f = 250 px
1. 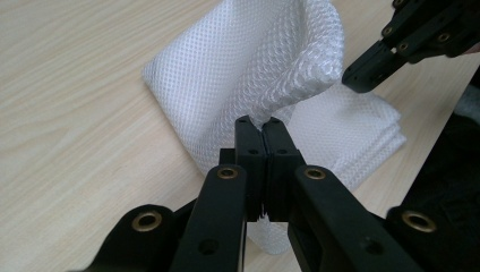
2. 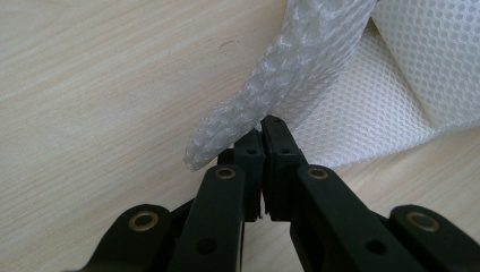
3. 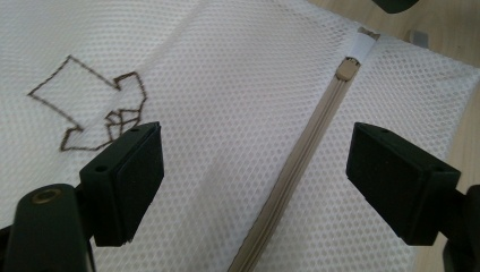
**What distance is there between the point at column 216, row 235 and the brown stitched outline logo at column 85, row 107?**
10.9 cm

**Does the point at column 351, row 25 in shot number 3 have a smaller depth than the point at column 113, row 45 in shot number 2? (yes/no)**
no

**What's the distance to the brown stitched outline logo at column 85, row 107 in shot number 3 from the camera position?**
14.9 cm

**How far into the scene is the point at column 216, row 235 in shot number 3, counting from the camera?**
13.0 cm

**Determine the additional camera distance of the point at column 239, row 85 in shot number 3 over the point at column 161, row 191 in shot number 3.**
2.6 cm

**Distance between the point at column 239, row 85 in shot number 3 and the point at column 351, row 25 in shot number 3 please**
10.8 cm

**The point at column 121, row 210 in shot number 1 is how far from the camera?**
17.5 cm

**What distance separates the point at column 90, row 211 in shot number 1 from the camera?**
17.2 cm

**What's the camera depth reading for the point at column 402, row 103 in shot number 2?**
13.8 cm

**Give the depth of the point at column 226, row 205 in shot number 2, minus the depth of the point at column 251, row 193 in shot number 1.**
-2.4 cm

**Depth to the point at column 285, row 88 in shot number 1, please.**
9.8 cm

